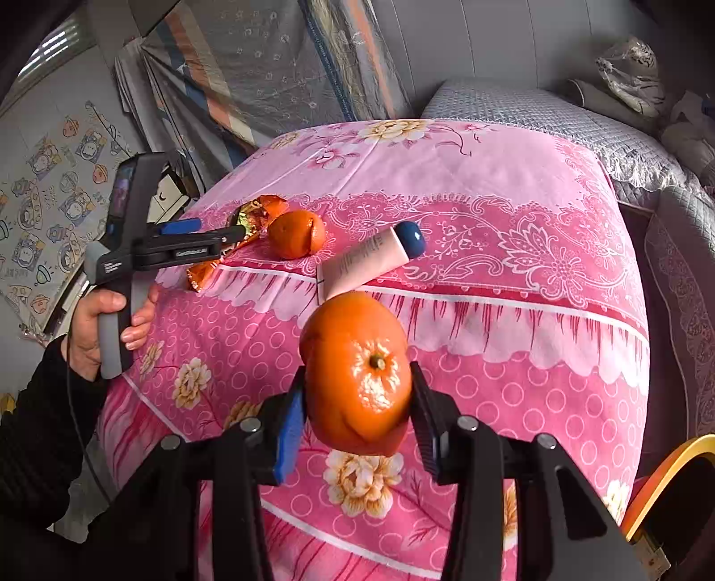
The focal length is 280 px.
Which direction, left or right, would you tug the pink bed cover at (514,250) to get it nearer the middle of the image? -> left
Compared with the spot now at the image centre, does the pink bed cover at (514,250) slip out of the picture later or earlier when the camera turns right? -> later
